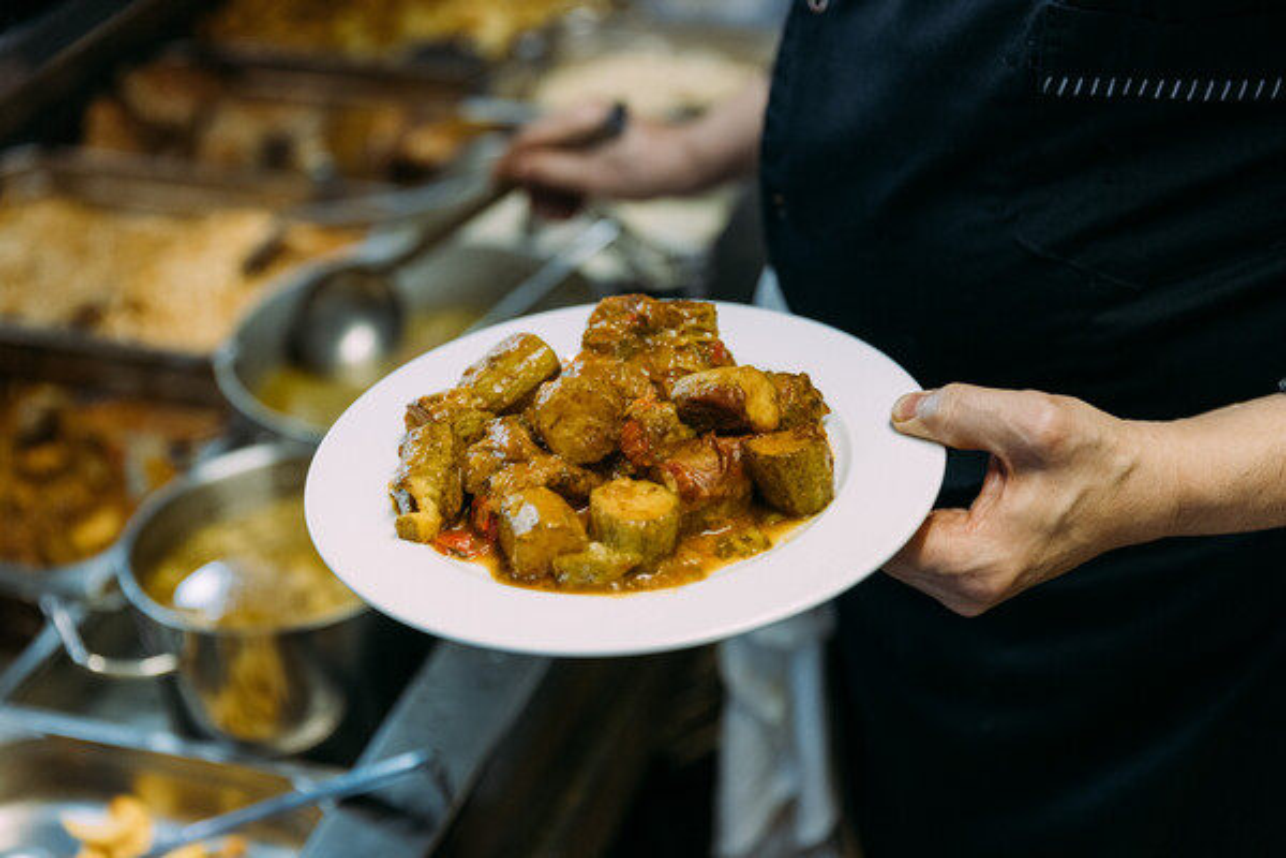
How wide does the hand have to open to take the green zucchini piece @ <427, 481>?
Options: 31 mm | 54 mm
31 mm

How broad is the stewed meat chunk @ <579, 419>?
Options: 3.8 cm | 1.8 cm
3.8 cm

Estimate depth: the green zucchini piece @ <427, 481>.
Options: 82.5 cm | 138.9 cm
82.5 cm

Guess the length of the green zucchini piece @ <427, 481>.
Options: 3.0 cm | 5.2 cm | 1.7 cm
5.2 cm

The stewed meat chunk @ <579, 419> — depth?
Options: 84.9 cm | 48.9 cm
84.9 cm

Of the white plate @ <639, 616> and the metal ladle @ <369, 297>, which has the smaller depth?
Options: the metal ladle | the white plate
the white plate

